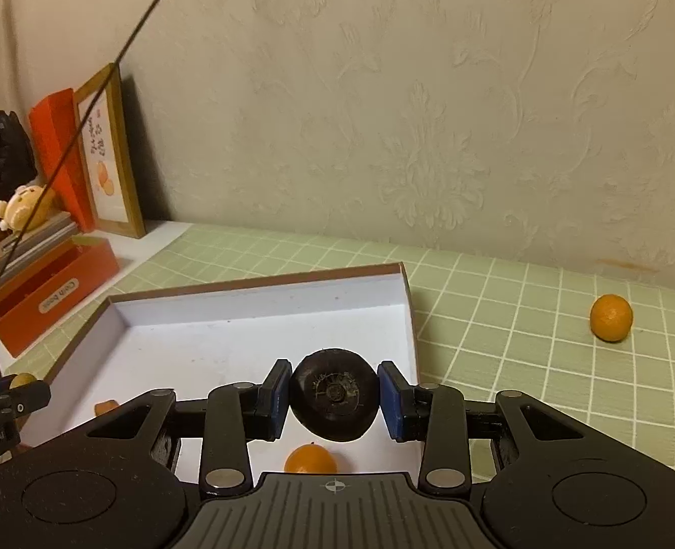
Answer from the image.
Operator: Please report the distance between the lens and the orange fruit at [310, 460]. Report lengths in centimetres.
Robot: 19.6 centimetres
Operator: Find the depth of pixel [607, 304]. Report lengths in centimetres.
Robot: 24.7 centimetres
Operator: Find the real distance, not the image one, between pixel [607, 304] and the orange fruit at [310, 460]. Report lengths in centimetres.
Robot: 25.2 centimetres
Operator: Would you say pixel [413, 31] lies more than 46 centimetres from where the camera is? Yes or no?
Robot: No
